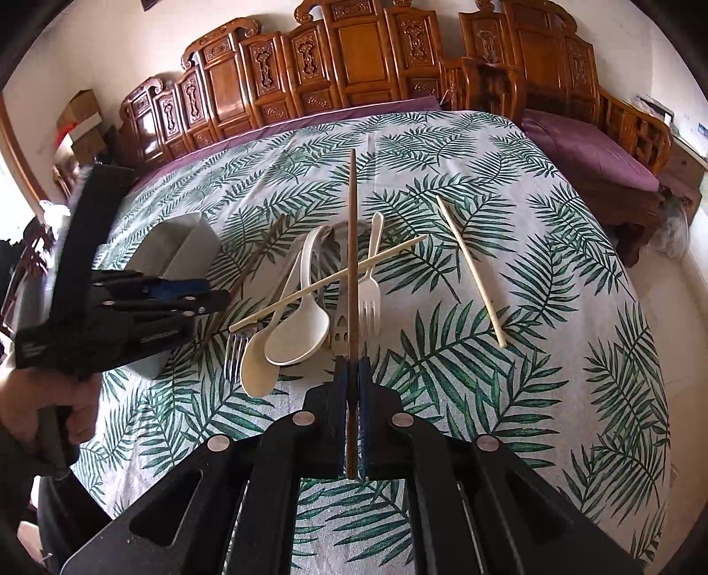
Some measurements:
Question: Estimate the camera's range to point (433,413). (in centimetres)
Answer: 16.6 centimetres

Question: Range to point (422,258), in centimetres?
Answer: 24.7 centimetres

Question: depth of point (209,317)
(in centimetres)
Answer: 25.7 centimetres

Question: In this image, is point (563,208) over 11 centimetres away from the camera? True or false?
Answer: true

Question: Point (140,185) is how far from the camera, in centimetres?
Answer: 120.5 centimetres

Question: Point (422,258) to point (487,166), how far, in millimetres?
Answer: 220 millimetres

